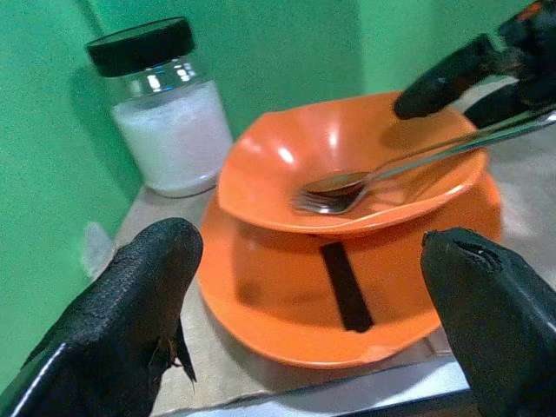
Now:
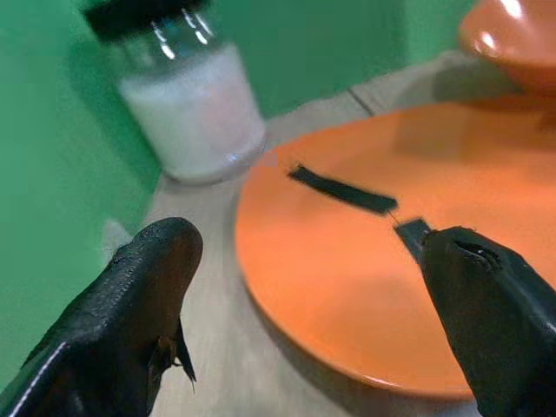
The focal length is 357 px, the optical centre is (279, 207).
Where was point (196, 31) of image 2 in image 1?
[181, 70]
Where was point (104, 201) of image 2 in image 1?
[90, 207]
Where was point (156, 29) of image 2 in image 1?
[147, 68]
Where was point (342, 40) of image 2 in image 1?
[310, 83]
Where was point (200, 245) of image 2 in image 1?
on the gripper
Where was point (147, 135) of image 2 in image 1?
[132, 152]
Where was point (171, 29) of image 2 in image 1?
[160, 69]
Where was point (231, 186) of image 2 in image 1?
[202, 201]
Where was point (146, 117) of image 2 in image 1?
[133, 138]
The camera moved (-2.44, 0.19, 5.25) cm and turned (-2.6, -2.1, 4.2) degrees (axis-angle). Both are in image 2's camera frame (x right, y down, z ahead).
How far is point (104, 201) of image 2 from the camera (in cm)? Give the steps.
In image 1: (90, 207)
Lens distortion: small
Corrected for the turn = (90, 207) rotated by (2.6, 2.1, -4.2) degrees = (106, 204)
Parallax in y = 204 - 201 = 3 px, too small to triangulate
Depth by eye ≈ 27.1 cm
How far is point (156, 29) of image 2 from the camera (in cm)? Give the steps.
In image 1: (147, 68)
Lens distortion: small
Corrected for the turn = (147, 68) rotated by (2.6, 2.1, -4.2) degrees = (149, 61)
Parallax in y = 61 - 29 = 32 px
Pixels from centre = 61 - 207 = -146 px
Depth = (focal length · move down - pixels from centre · move ahead) / parallax = (357 · 0.19 - (-146) · 5.25) / 32 = (67.83 - (-766.5)) / 32 = 834.33 / 32 = 26.1 cm
